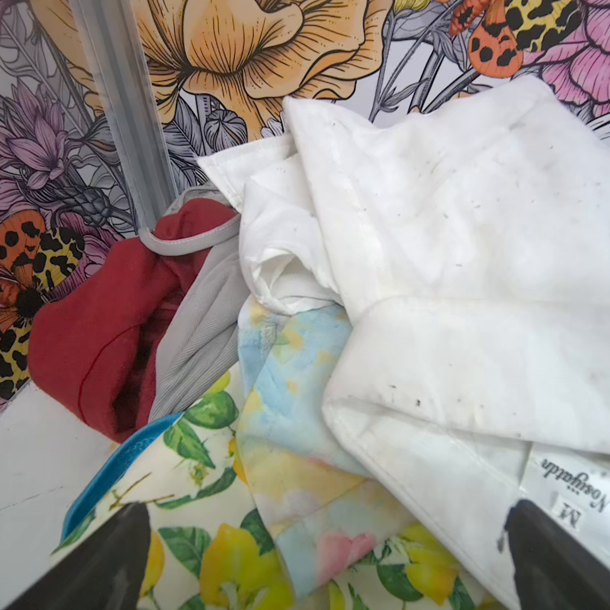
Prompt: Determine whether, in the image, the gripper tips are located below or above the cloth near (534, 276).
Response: Below.

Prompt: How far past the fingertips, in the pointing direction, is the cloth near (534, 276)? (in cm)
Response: 8.2 cm.

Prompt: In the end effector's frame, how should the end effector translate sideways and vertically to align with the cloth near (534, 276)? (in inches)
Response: 3.4 in to the right, 1.3 in up.

